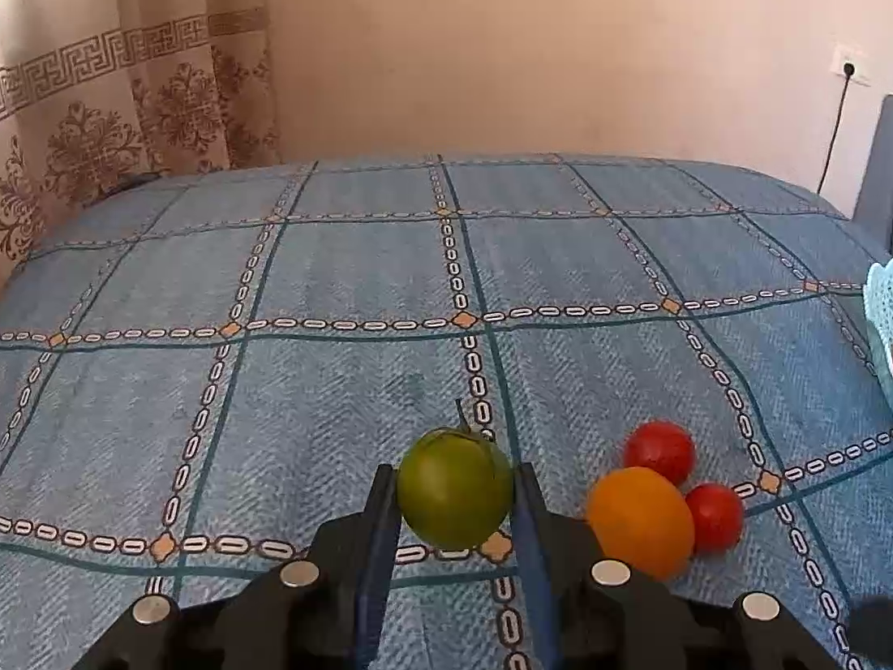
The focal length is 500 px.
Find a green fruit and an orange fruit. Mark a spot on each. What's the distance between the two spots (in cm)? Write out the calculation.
Green fruit: at (452, 480), depth ≈ 10.7 cm
Orange fruit: at (642, 520), depth ≈ 14.7 cm
Offset in the image plane ≈ 6.7 cm
Depth offset = 14.7 − 10.7 = 4.0 cm
Straight-line distance = √(offset in the image plane² + depth offset²) = √(6.7² + 4.0²) = 7.8 cm
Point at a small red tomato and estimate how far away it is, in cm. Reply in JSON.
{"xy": [714, 505], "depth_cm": 15.5}
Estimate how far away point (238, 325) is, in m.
0.253
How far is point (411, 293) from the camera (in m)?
0.282
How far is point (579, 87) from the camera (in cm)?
99.5
